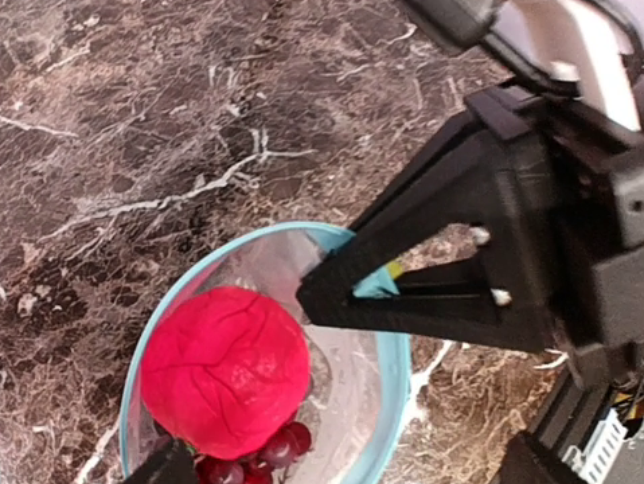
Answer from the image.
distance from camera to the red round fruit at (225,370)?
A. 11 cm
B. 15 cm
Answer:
B
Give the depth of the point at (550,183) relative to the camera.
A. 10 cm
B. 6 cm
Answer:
A
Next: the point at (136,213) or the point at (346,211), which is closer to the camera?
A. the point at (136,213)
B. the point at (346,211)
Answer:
A
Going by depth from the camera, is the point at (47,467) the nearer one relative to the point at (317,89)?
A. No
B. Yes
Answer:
B
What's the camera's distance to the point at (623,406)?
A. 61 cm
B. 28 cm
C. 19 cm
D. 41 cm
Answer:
D
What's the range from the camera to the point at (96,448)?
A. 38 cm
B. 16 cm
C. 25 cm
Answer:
C
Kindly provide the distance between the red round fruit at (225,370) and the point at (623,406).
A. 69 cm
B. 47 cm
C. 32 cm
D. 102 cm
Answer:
B
